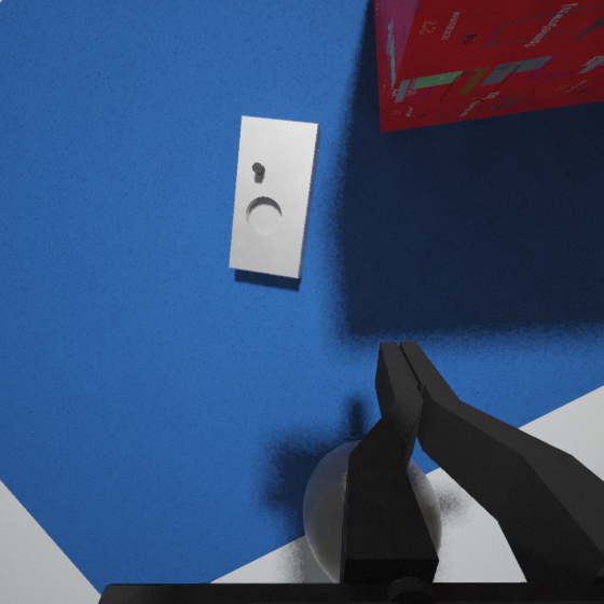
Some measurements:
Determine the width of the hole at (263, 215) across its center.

1.8 centimetres

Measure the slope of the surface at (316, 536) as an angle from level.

49°

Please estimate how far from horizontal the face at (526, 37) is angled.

90°

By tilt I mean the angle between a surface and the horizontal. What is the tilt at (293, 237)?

0°

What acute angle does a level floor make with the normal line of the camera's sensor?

75°

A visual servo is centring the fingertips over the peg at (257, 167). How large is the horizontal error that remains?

8.9 centimetres

